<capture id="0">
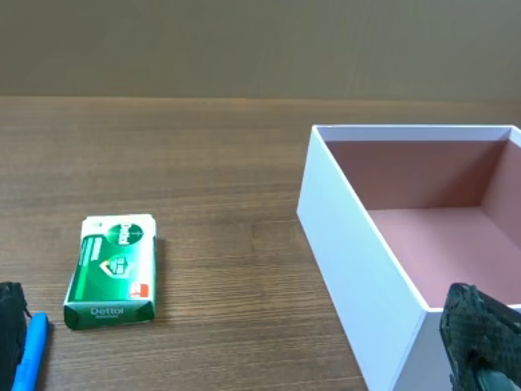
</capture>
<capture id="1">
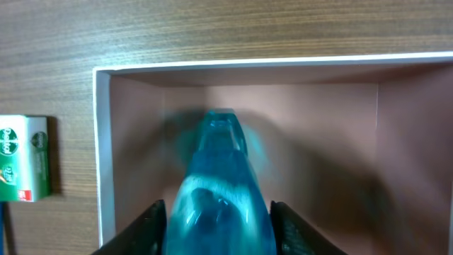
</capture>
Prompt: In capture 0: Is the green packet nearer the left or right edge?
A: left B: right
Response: A

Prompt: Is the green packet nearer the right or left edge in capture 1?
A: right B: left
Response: B

